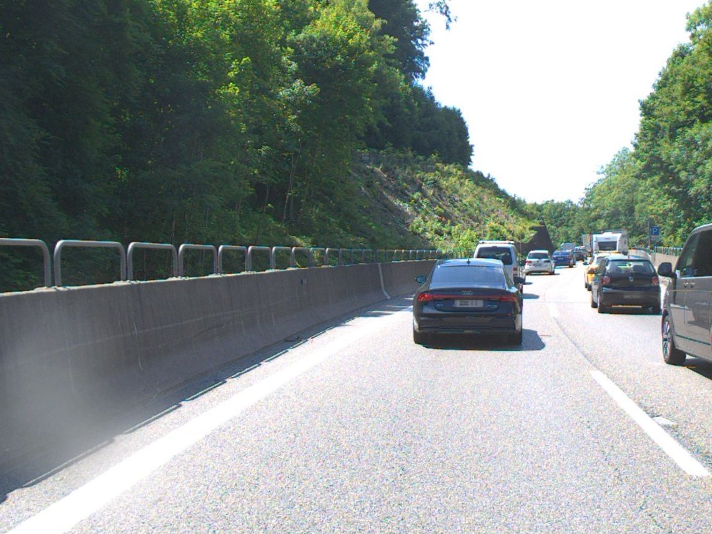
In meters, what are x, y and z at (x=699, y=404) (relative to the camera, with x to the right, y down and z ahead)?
(3.47, 1.33, 10.00)

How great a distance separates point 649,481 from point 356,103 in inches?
2874

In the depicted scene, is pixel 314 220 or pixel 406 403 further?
pixel 314 220

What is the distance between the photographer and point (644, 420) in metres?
9.01

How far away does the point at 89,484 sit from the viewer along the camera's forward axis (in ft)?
21.3

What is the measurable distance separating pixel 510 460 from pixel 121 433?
3212 mm

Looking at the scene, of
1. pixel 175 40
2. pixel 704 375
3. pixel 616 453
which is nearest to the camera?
pixel 616 453

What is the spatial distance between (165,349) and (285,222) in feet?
222

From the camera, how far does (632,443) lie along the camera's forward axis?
8.01 m

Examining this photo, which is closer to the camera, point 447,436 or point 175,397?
point 447,436

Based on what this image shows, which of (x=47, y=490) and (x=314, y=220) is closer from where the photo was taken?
(x=47, y=490)

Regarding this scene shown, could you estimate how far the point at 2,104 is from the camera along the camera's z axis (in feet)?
102

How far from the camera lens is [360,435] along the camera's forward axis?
329 inches

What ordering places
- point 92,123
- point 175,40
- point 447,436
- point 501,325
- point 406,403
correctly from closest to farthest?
point 447,436 < point 406,403 < point 501,325 < point 92,123 < point 175,40

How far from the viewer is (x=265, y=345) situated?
1569 centimetres

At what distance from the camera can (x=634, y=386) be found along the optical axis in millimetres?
11302

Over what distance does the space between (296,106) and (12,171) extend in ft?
116

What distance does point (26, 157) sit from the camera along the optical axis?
32.0 metres

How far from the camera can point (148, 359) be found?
1073 cm

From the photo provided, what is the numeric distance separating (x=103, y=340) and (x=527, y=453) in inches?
165

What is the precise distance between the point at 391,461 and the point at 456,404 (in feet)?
9.90

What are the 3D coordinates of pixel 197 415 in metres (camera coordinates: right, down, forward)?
(-1.44, 1.29, 9.39)

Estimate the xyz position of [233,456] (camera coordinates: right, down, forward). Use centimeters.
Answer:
(-90, 132, 752)
